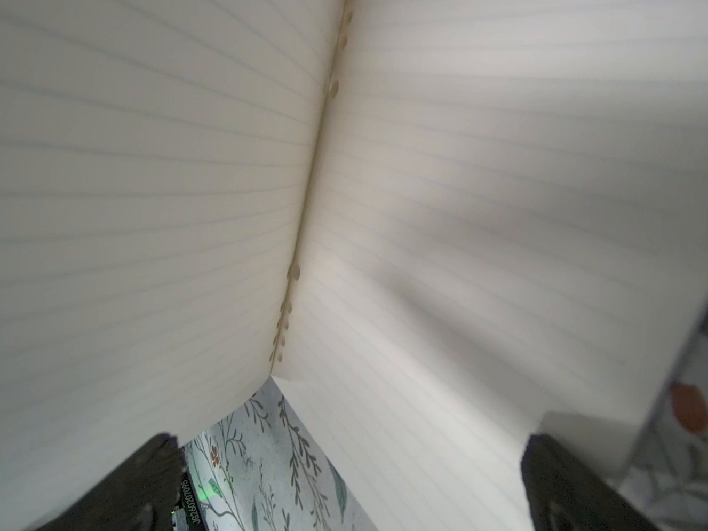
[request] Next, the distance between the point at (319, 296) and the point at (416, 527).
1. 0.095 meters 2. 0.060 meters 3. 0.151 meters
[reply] 1
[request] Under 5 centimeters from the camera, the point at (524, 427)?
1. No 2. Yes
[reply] 1
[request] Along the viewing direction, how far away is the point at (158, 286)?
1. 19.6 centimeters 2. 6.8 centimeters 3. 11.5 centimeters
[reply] 3
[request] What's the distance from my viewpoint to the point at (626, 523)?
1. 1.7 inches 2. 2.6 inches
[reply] 2
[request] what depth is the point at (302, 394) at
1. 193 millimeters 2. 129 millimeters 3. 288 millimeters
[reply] 1
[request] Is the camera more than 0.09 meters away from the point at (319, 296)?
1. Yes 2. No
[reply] 1
